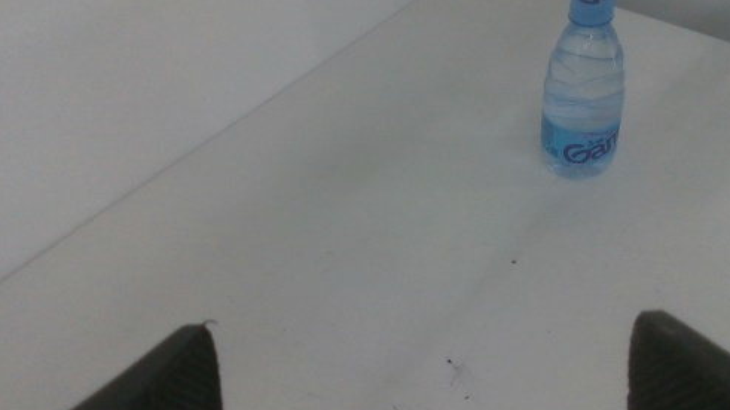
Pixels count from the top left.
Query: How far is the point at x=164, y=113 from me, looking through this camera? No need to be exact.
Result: 66 centimetres
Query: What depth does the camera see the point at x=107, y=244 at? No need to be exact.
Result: 64 centimetres
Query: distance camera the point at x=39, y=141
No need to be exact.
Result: 58 centimetres
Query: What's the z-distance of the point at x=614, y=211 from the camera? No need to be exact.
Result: 55 centimetres
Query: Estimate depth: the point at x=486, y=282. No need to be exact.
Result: 53 centimetres
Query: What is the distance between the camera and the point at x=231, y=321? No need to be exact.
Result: 55 centimetres
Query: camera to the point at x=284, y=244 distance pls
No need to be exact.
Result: 60 centimetres
